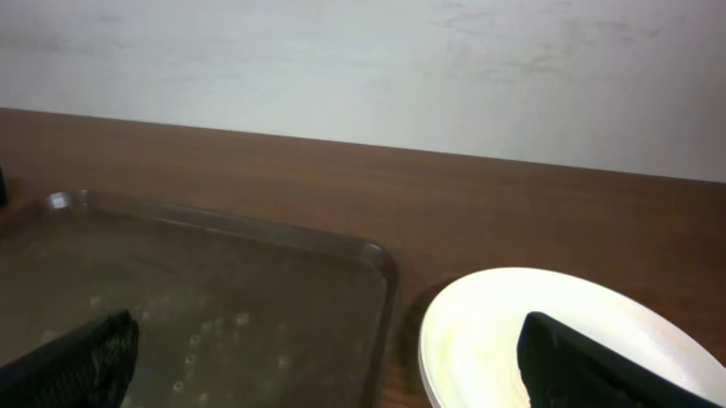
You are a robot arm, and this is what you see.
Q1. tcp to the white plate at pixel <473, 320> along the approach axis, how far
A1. Approx. 167 mm

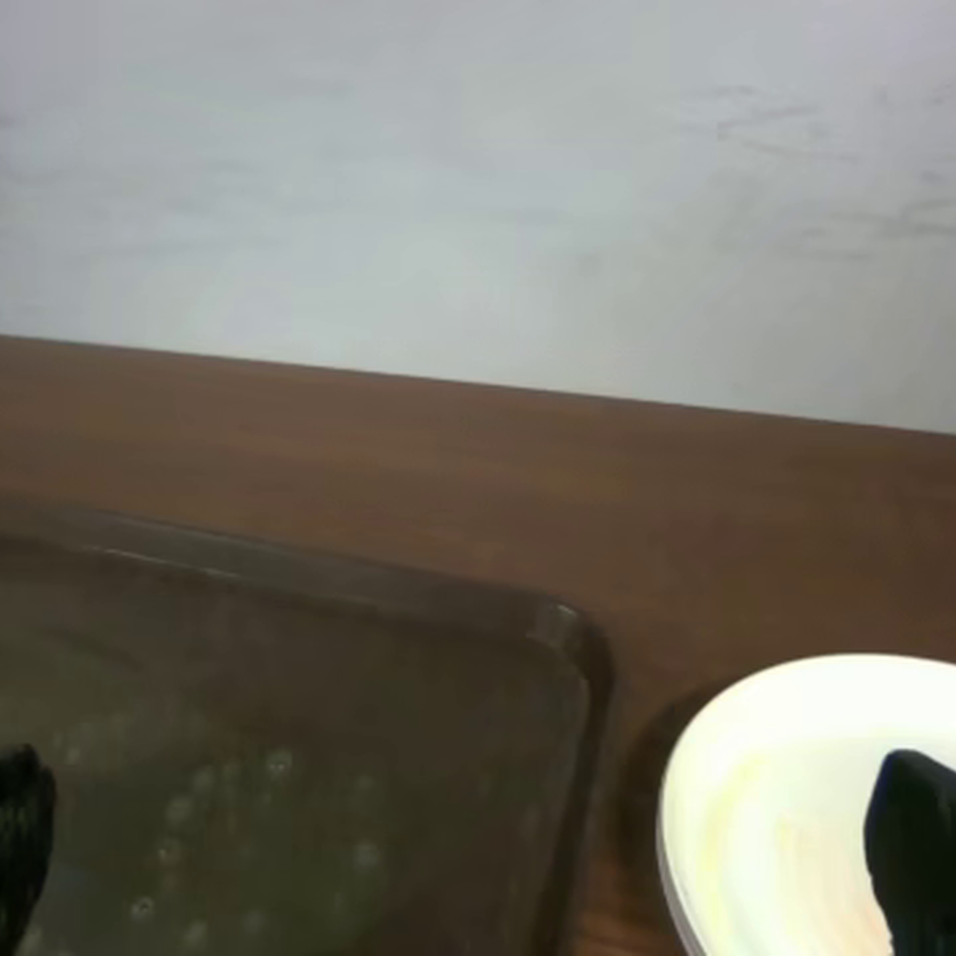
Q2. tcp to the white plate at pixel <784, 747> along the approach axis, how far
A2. Approx. 174 mm

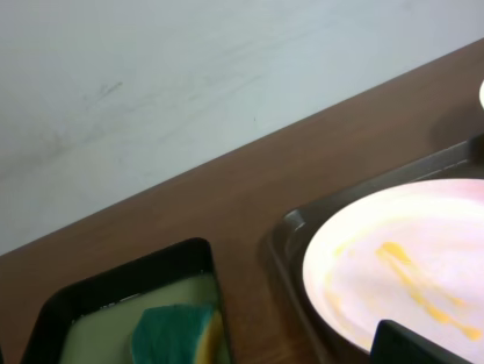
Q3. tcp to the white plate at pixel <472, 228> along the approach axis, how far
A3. Approx. 189 mm

